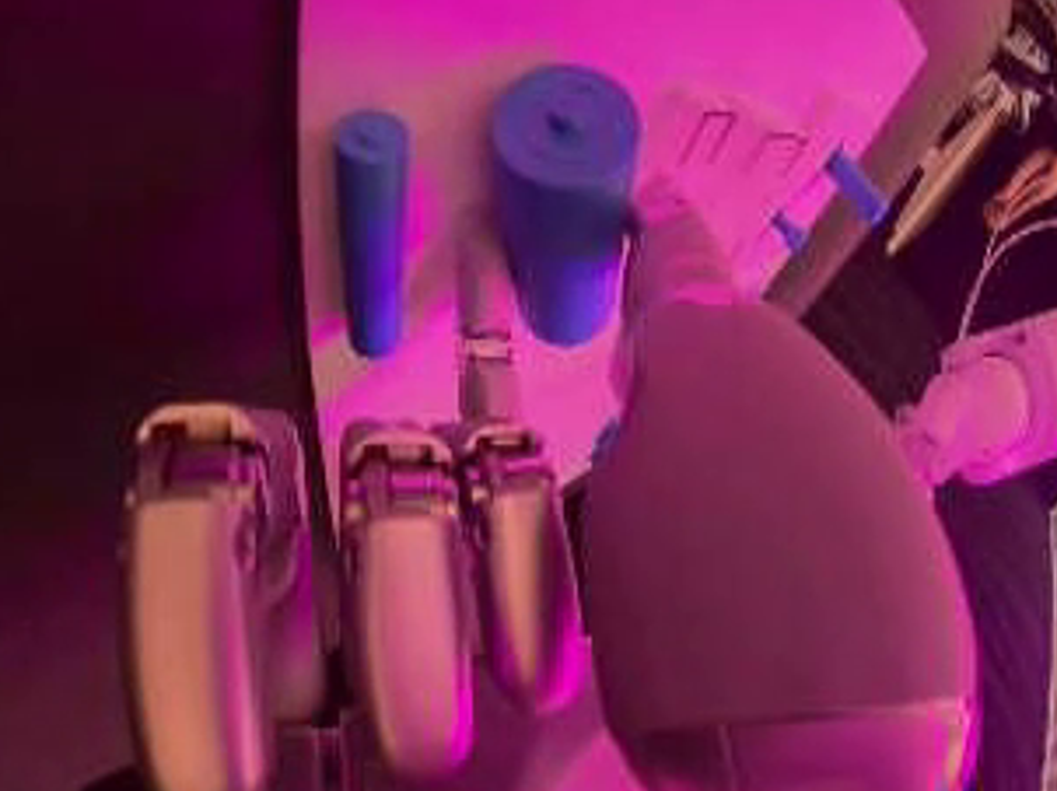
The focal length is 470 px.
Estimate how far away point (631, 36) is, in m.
0.11
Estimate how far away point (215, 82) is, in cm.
6.0
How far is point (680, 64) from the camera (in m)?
0.13
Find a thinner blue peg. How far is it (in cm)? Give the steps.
Location: (369, 225)
Edges: (371, 113), (371, 358)
Apparent size = 358 - 113 = 245 px
Physical size ~ 4.7 cm
Distance = focal length * physical size / apparent size = 470 * 4.7 / 245 = 9.0 cm
